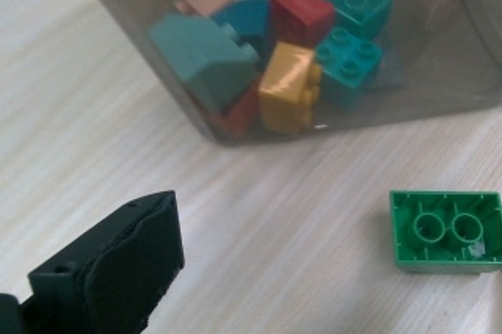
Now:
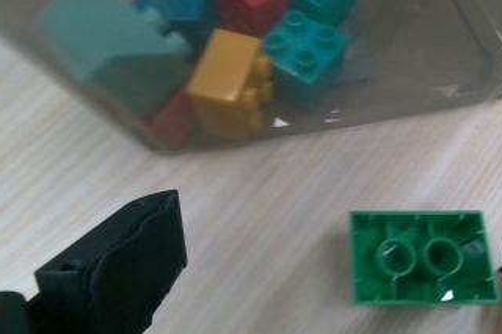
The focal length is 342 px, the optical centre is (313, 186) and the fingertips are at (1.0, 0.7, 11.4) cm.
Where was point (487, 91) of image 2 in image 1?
[499, 98]
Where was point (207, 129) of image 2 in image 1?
[265, 124]
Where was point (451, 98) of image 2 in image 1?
[468, 102]
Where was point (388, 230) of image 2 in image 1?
[420, 208]
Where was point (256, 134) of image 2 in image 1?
[305, 129]
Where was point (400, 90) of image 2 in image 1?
[428, 94]
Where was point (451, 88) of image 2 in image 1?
[468, 94]
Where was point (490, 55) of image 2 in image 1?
out of view
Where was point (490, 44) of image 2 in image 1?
out of view
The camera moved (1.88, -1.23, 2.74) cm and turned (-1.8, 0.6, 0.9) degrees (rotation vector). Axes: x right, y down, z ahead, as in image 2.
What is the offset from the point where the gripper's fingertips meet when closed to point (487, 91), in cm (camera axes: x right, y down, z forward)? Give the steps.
Match in image 1: (499, 98)
Lens distortion: small
Corrected for the turn = (499, 98) rotated by (1.8, -0.6, -0.9) degrees = (494, 84)
Shift in x = 494 - 487 = 7 px, too small to triangulate
Estimated depth ≈ 15.3 cm
Right of the camera = (x - centre x) × depth / focal length = (487 - 313) × 15.3 / 342 = 7.8 cm
Down from the camera = (y - centre y) × depth / focal length = (91 - 186) × 15.3 / 342 = -4.2 cm
From the fingertips = (right, down, depth) - fingertips = (7.8, -4.2, 15.3) - (1.0, 0.7, 11.4) = (6.8, -4.9, 3.9) cm
Is that point where the fingertips would close? no
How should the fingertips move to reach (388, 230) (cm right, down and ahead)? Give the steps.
Match in image 1: (420, 208)
Lens distortion: small
Corrected for the turn = (420, 208) rotated by (1.8, -0.6, -0.9) degrees = (416, 196)
Shift in y = 196 - 230 = -34 px
Pixels from centre = 196 - 186 = 10 px
Depth = (focal length × move down - pixels from centre × move ahead) / shift = (342 × (-1.23) - 10 × 2.74) / (-34) = (-420.66 - 27.4) / (-34) = -448.06 / (-34) = 13.2 cm
Right of the camera = (x - centre x) × depth / focal length = (388 - 313) × 13.2 / 342 = 2.9 cm
Down from the camera = (y - centre y) × depth / focal length = (230 - 186) × 13.2 / 342 = 1.7 cm
From the fingertips = (right, down, depth) - fingertips = (2.9, 1.7, 13.2) - (1.0, 0.7, 11.4) = (1.9, 1.0, 1.8) cm
Is that point where the fingertips would close? maybe
